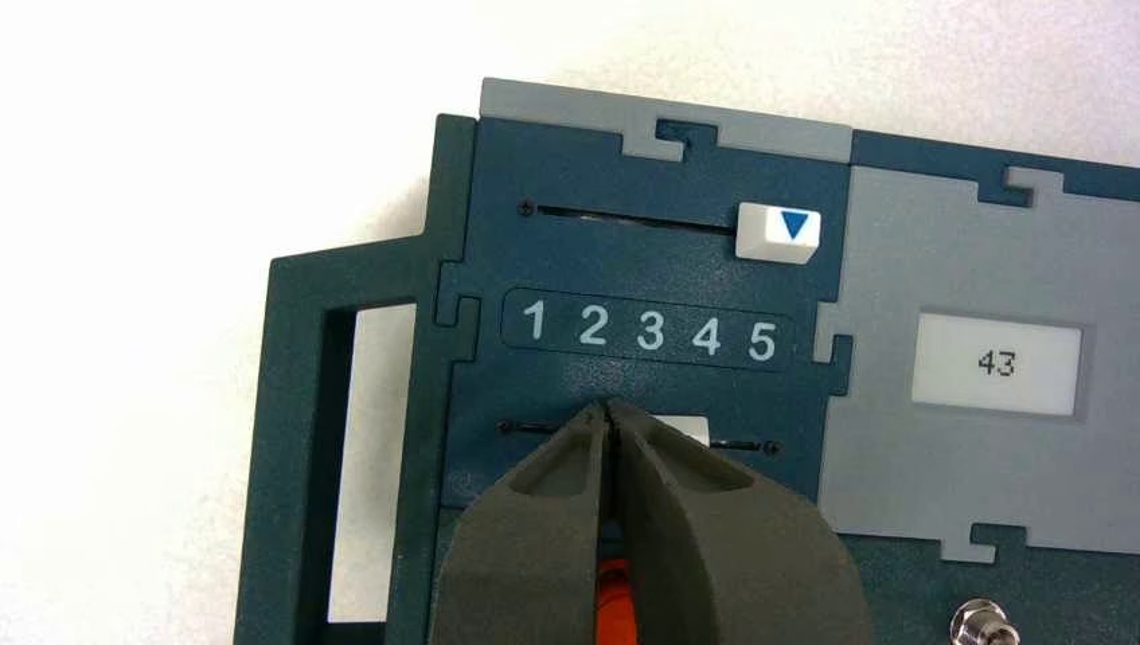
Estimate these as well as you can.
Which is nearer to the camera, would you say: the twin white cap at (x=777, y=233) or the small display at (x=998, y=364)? the twin white cap
